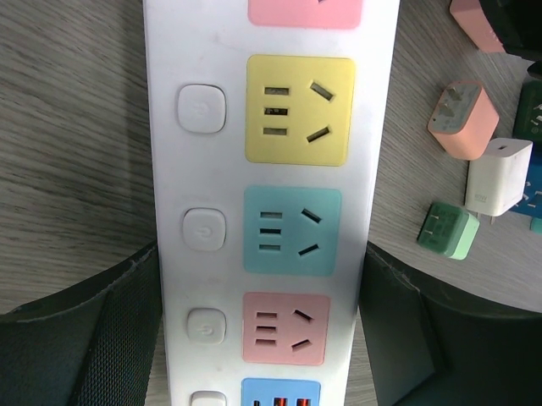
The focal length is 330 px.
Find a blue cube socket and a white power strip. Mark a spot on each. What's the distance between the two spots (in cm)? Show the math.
Blue cube socket: pixel (290, 222), depth ≈ 11.8 cm
White power strip: pixel (268, 110), depth ≈ 10.7 cm
Difference across the image ≈ 3.7 cm
Depth difference = 11.8 - 10.7 = 1.1 cm
Distance = √(difference across the image² + depth difference²) = √(3.7² + 1.1²) = 3.9 cm
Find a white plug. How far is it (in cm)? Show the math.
Location: (497, 175)
Edges: (489, 215), (504, 138)
Size in the image = √((504 - 489)² + (215 - 138)²) = 78 px
Physical size ≈ 7.2 cm
Distance = focal length · physical size / size in the image = 330 · 7.2 / 78 = 30.5 cm
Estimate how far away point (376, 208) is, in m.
0.237
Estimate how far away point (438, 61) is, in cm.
23.0
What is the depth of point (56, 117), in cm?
11.5
